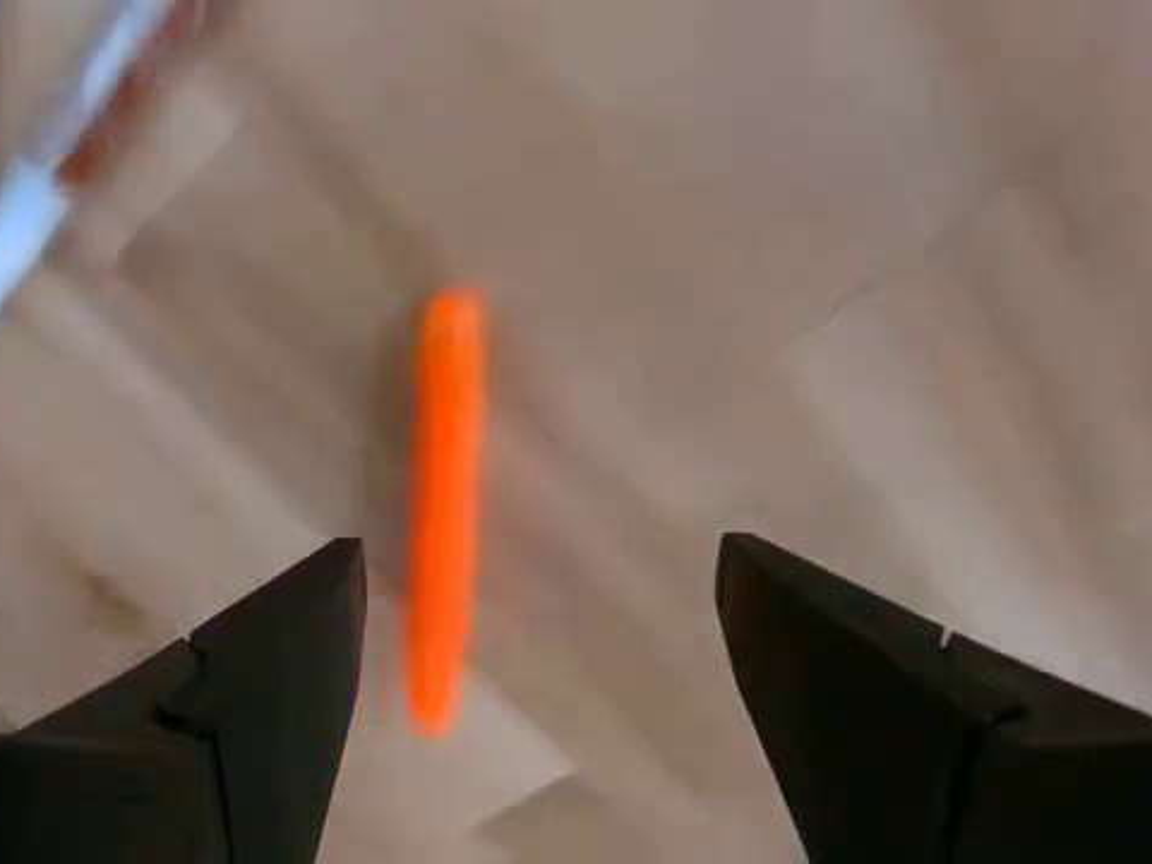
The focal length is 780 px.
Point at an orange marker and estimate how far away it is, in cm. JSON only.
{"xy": [450, 363], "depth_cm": 14.0}
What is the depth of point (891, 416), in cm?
15.2
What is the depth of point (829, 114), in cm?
13.0
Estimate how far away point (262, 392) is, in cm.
15.3
